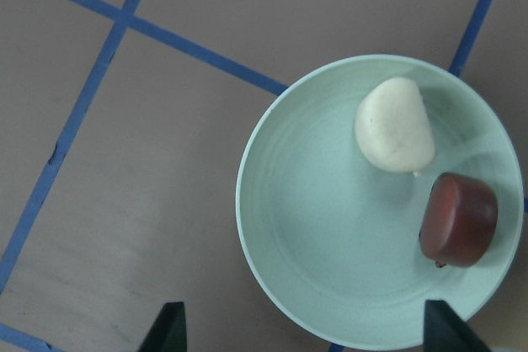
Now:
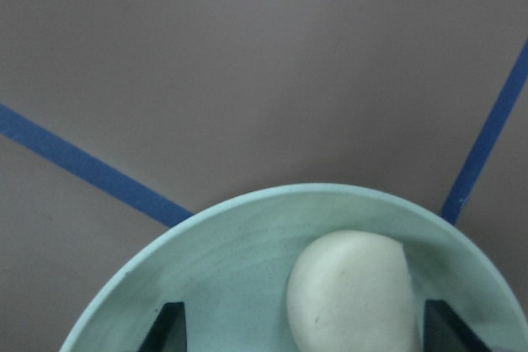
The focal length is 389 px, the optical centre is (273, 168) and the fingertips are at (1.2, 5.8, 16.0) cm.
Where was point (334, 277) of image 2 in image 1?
[378, 98]
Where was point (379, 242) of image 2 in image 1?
[403, 81]
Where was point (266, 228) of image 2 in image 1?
[338, 91]
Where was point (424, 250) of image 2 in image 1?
[435, 94]
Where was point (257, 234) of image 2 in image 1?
[333, 95]
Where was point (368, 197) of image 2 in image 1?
[395, 60]
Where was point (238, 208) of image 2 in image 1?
[320, 75]
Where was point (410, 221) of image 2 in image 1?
[423, 74]
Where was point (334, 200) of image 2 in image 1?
[376, 66]
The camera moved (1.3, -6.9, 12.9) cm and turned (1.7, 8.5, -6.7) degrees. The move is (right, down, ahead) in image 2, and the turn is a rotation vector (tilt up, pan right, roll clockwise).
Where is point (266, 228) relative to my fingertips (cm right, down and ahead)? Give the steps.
In image 1: (338, 91)
Lens distortion: small
Corrected for the turn = (338, 91) rotated by (-1.7, -8.5, 6.7) degrees = (287, 109)
Shift in y = 109 - 228 = -119 px
Pixels from centre = 109 - 168 = -59 px
Depth = (focal length * move down - pixels from centre * move ahead) / shift = (389 * (-6.9) - (-59) * 12.9) / (-119) = (-2684.1 - (-761.1)) / (-119) = -1923 / (-119) = 16.2 cm
Right of the camera = (x - centre x) * depth / focal length = (266 - 273) * 16.2 / 389 = -0.3 cm
Down from the camera = (y - centre y) * depth / focal length = (228 - 168) * 16.2 / 389 = 2.5 cm
From the fingertips = (right, down, depth) - fingertips = (-0.3, 2.5, 16.2) - (1.2, 5.8, 16.0) = (-1.5, -3.3, 0.2) cm
Between the fingers? no
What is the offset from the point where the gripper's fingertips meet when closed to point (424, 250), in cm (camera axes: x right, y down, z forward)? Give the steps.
In image 1: (435, 94)
Lens distortion: small
Corrected for the turn = (435, 94) rotated by (-1.7, -8.5, 6.7) degrees = (377, 124)
Shift in y = 124 - 250 = -126 px
Pixels from centre = 124 - 168 = -44 px
Depth = (focal length * move down - pixels from centre * move ahead) / shift = (389 * (-6.9) - (-44) * 12.9) / (-126) = (-2684.1 - (-567.6)) / (-126) = -2116.5 / (-126) = 16.8 cm
Right of the camera = (x - centre x) * depth / focal length = (424 - 273) * 16.8 / 389 = 6.5 cm
Down from the camera = (y - centre y) * depth / focal length = (250 - 168) * 16.8 / 389 = 3.5 cm
From the fingertips = (right, down, depth) - fingertips = (6.5, 3.5, 16.8) - (1.2, 5.8, 16.0) = (5.3, -2.3, 0.8) cm
Between the fingers? no
